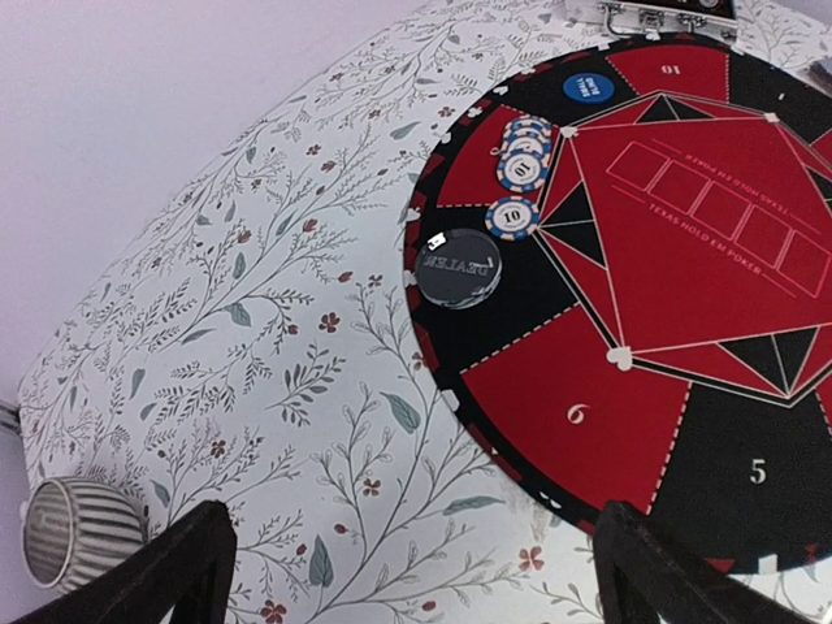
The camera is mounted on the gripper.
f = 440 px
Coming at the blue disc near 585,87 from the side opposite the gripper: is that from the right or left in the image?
right
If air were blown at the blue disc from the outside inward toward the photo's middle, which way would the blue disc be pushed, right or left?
left
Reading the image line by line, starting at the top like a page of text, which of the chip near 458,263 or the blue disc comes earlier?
the blue disc
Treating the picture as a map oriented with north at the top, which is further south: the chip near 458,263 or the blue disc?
the chip
